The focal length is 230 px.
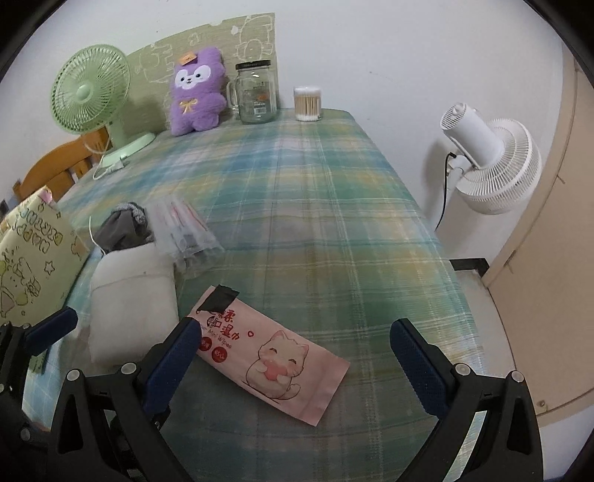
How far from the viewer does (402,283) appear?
0.474 feet

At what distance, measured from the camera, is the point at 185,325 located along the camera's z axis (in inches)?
3.77

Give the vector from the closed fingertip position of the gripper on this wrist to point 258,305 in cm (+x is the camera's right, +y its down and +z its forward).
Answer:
(-2.4, -0.5, 1.0)

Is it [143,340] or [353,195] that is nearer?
[143,340]

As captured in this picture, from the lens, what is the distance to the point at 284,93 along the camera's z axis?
46.1 cm

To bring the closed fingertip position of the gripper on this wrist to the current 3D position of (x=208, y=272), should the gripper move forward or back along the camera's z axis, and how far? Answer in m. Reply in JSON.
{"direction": "forward", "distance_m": 0.030}

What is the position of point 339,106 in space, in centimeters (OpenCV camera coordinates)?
(11.3, -37.9, 48.4)

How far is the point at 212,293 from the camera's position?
0.139m

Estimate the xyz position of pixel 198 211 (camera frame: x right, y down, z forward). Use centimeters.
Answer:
(-9.7, -4.4, 21.1)

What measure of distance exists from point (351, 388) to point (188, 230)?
0.513ft

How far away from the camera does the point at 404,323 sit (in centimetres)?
9.7

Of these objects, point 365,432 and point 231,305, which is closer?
point 365,432

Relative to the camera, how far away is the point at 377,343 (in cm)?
11.8

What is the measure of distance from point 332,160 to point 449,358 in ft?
0.827

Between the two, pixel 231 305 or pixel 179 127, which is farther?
pixel 179 127

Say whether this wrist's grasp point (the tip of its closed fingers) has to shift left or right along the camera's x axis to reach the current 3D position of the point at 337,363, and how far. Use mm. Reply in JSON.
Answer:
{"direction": "right", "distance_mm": 22}

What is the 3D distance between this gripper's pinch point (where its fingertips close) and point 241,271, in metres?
0.054

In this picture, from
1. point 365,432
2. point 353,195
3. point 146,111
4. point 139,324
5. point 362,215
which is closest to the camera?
point 365,432

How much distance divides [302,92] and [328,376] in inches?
18.35

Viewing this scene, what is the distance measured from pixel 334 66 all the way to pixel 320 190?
17.09 inches

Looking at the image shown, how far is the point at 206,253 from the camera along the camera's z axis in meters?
0.157

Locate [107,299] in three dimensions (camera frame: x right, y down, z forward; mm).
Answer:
(-126, 30, 113)

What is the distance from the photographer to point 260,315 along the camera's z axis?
0.420 feet

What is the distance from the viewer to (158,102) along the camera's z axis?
0.440 metres

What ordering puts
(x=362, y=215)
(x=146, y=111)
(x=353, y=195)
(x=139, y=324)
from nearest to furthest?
(x=139, y=324) < (x=362, y=215) < (x=353, y=195) < (x=146, y=111)

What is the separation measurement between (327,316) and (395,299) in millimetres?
47

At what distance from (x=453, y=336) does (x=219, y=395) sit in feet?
0.475
